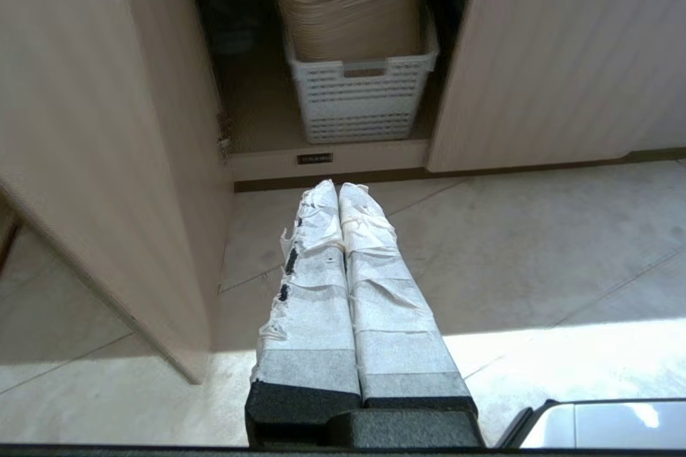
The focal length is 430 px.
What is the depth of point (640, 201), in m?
0.86
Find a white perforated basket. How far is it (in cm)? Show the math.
Position in the image: (357, 105)
Endpoints: (297, 94), (427, 75)
Size in pixels = sqrt((427 - 297)^2 + (94 - 75)^2) = 131 px
True size: about 23.7 cm
Distance from the camera = focal length * true size / size in pixels = 430 * 23.7 / 131 = 77.8 cm
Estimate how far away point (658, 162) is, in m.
0.92
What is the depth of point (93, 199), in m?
0.37
